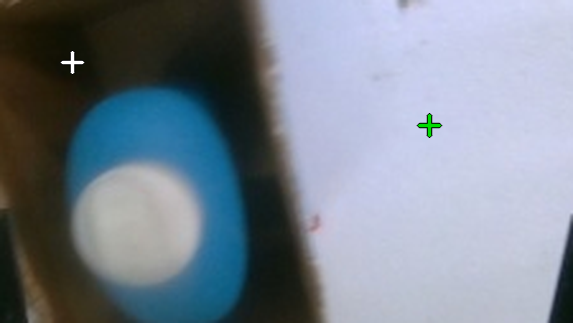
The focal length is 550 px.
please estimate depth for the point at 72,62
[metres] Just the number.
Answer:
0.275
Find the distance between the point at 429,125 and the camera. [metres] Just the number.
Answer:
0.337
